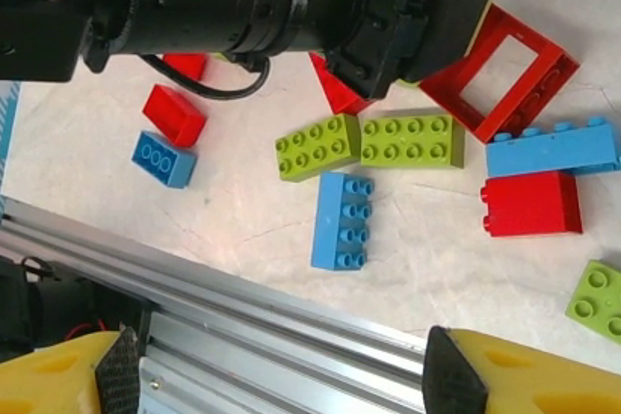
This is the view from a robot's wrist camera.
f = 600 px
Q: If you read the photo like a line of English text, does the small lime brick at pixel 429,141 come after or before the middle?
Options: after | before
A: after
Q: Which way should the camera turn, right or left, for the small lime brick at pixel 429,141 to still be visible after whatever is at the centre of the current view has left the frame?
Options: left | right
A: right
